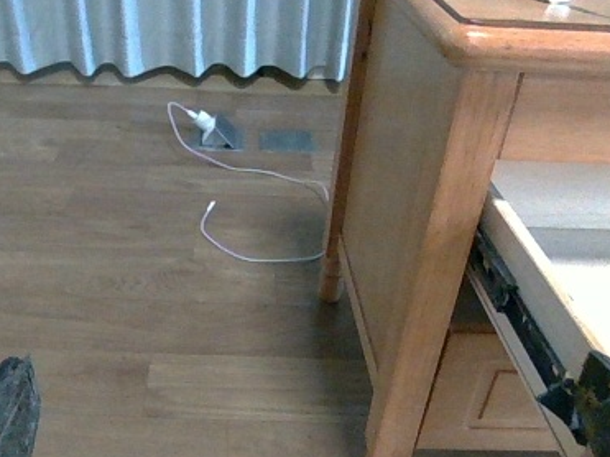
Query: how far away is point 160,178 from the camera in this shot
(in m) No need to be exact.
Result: 1.3
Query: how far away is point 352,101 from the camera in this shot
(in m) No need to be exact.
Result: 0.8
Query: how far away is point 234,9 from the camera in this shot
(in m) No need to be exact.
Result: 1.7
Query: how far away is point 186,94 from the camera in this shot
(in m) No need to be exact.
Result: 1.7
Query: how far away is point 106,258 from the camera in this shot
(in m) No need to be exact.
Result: 1.0
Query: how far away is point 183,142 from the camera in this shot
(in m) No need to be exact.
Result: 1.4
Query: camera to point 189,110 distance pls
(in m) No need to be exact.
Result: 1.5
